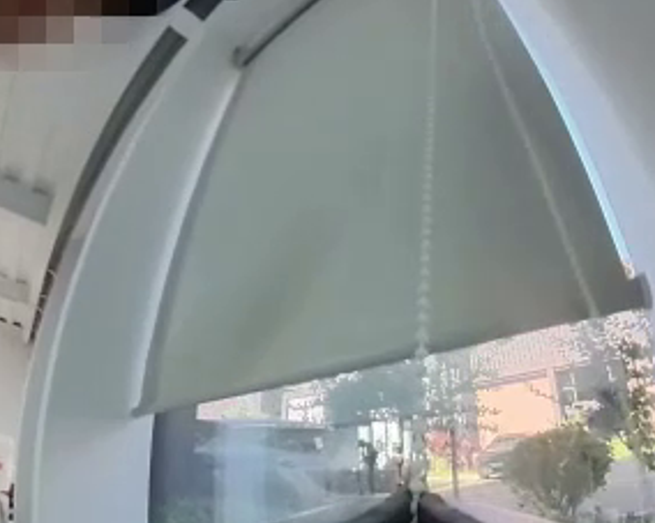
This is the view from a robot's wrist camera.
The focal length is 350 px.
* **lens-to-spot at pixel (561, 293) distance:** 19.0 centimeters
* **measured distance the spot at pixel (102, 312) to the spot at pixel (460, 81):** 72.0 centimeters
* **camera-to-spot at pixel (460, 81) distance:** 35.4 centimeters
* **camera depth of the spot at pixel (372, 302):** 30.6 centimeters
* **depth of the spot at pixel (363, 337):** 29.7 centimeters
